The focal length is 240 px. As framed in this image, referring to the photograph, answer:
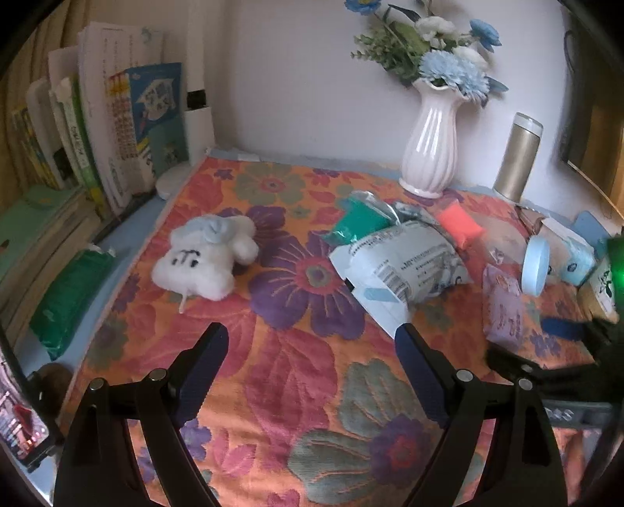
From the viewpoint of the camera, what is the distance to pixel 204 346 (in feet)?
0.282

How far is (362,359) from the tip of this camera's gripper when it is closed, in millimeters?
47

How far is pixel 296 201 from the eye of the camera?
0.917 feet

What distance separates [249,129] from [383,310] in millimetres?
388

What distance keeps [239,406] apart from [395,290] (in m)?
0.114

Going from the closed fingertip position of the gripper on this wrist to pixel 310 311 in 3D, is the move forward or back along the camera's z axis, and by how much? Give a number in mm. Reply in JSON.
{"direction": "forward", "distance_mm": 39}

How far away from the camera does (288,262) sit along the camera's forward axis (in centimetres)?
20.5

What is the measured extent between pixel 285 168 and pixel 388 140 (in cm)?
19.9

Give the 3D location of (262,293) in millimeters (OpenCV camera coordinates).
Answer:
(-35, 24, 179)

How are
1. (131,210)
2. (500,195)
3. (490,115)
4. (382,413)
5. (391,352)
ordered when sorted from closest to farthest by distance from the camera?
(382,413), (391,352), (131,210), (490,115), (500,195)

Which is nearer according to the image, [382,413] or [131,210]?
[382,413]

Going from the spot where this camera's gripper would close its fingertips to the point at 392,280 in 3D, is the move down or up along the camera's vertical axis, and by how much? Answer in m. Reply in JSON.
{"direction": "up", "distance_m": 0.023}

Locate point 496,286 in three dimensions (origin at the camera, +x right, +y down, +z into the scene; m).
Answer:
(0.166, 0.023, 0.164)

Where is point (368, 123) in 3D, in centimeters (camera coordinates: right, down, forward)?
(10.2, -23.8, 36.1)

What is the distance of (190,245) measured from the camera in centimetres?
16.5

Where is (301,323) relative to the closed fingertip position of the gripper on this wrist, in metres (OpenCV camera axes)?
(-0.005, 0.008, 0.031)

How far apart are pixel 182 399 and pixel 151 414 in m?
0.014

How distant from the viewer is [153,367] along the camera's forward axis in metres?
0.123

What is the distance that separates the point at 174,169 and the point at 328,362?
383mm

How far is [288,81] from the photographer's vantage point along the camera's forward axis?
1.036 feet

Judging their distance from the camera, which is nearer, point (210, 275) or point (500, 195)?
point (210, 275)

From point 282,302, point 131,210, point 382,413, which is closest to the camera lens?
point 382,413

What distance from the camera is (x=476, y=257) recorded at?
0.226 m

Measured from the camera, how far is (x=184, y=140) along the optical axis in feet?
1.255

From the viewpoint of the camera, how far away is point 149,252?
0.199 m

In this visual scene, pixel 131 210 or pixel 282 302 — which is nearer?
pixel 282 302

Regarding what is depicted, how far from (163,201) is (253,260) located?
0.723ft
